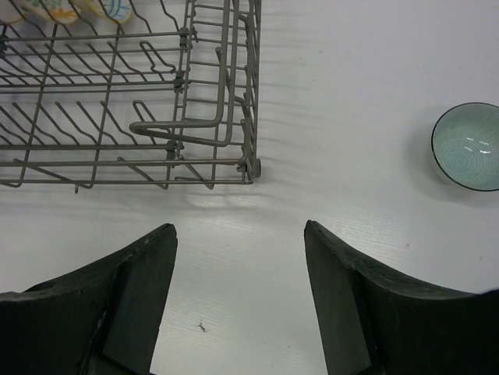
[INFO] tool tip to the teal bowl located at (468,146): 0.391m
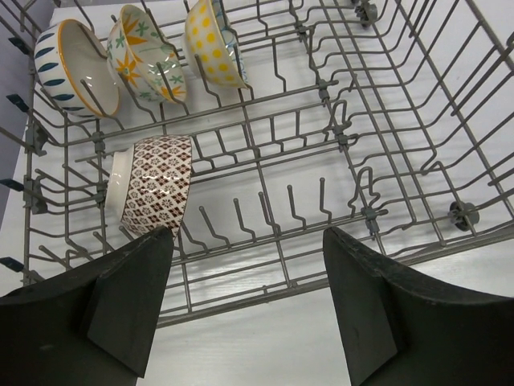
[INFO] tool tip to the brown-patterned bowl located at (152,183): 0.142m
